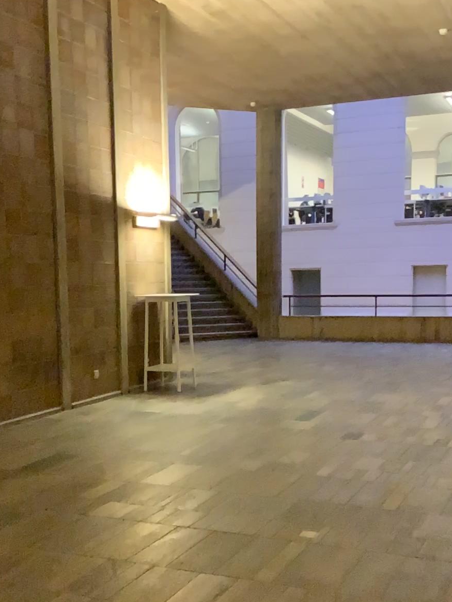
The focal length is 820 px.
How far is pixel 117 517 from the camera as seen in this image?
4703 mm

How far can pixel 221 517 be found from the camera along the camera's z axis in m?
4.68

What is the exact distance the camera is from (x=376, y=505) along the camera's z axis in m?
4.79

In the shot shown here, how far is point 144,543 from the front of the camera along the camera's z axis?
4243mm

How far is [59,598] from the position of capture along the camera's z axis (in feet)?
11.6

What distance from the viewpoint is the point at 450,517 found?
4546mm

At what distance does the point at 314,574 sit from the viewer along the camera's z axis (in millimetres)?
3780

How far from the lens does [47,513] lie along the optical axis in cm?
477
